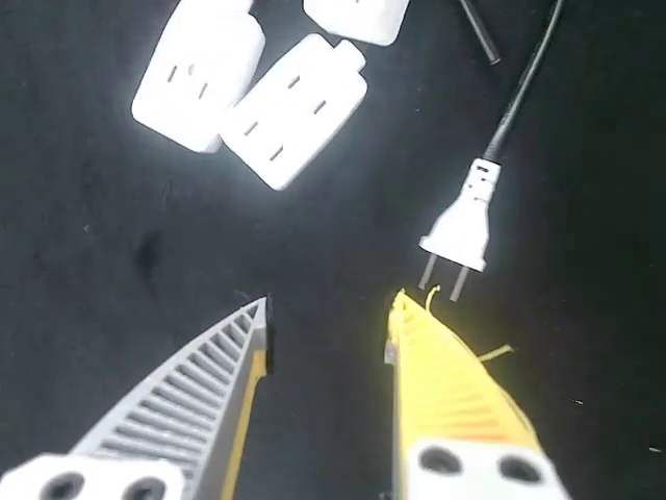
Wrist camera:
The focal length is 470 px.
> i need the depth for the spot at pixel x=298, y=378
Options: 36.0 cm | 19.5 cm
19.5 cm
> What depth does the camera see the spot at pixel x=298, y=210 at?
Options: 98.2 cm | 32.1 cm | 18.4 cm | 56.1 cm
18.4 cm
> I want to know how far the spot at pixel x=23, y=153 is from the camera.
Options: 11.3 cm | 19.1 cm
19.1 cm
